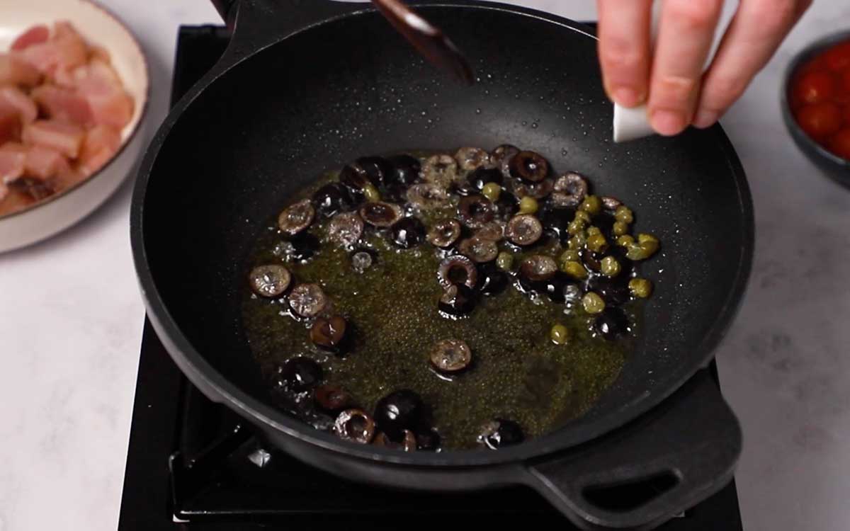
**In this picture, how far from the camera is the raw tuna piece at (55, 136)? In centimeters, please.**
About 70 centimeters

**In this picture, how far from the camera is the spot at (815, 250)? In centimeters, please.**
About 70 centimeters

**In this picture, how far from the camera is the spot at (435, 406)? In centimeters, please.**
About 61 centimeters

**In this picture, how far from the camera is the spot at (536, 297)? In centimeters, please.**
About 65 centimeters

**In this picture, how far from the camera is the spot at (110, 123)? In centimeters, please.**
About 71 centimeters

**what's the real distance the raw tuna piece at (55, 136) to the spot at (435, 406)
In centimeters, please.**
About 24 centimeters

